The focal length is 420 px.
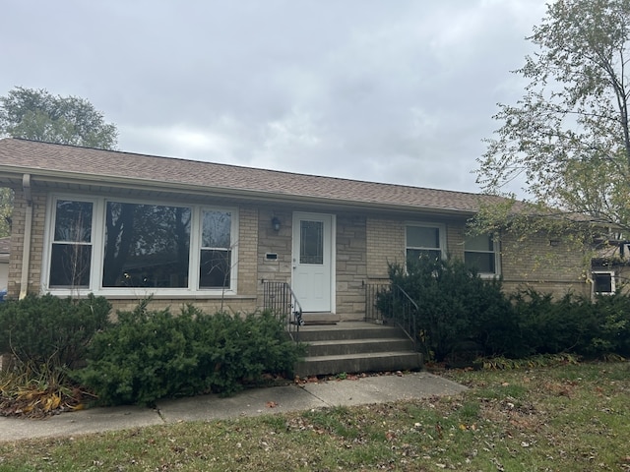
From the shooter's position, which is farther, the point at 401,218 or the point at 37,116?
the point at 37,116

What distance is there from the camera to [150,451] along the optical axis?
3.44m

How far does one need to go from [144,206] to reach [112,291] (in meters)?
1.46

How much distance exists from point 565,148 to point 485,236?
3.36 m

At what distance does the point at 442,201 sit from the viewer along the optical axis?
32.3 feet

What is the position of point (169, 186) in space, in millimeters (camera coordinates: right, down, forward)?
(-2245, -769, 6559)

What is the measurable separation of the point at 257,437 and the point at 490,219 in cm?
545

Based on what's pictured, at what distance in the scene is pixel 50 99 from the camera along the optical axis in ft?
89.5

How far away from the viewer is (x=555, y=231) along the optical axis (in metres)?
7.75

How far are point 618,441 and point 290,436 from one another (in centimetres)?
308

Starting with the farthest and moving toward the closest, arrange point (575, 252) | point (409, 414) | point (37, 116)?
1. point (37, 116)
2. point (575, 252)
3. point (409, 414)

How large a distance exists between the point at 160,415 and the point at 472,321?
5.00 metres

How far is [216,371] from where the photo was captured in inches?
207

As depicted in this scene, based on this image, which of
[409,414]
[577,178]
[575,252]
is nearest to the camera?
[409,414]

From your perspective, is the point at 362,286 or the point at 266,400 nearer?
the point at 266,400

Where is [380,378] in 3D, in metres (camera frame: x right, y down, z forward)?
(0.95, 2.07, 6.16)

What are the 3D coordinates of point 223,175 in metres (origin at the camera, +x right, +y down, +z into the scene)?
(-1.79, -1.19, 8.36)

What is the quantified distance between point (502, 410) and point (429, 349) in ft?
7.89

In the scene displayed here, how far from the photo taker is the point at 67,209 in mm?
6598

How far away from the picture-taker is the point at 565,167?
678 centimetres

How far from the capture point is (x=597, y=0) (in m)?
6.30

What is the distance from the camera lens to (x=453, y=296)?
7129 millimetres

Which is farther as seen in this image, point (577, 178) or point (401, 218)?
point (401, 218)
